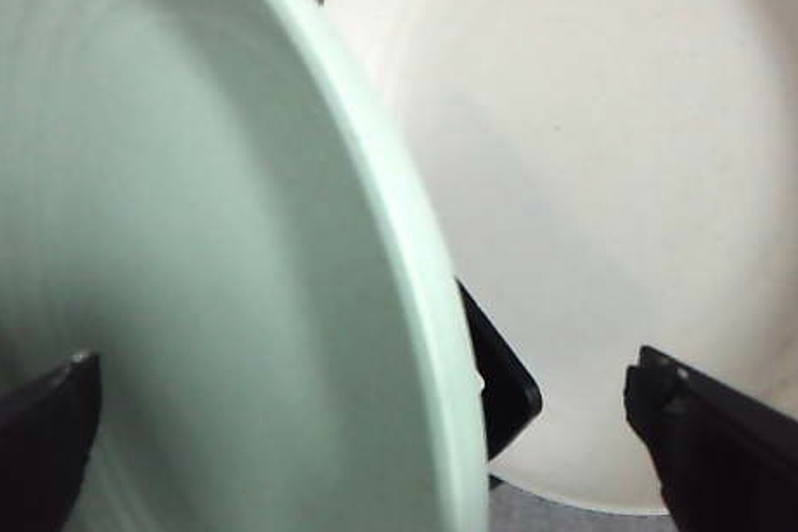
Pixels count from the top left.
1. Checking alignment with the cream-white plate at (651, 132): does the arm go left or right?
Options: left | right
right
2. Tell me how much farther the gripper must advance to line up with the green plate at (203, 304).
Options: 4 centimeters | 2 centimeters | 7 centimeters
4 centimeters
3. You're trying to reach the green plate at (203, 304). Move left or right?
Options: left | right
left
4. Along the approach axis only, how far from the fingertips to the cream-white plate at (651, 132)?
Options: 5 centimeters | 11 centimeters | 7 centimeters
11 centimeters
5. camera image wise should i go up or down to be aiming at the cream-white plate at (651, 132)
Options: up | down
up
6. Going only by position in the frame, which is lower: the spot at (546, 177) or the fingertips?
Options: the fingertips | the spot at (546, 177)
the fingertips
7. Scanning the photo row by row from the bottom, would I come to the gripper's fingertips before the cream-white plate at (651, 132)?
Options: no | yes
yes
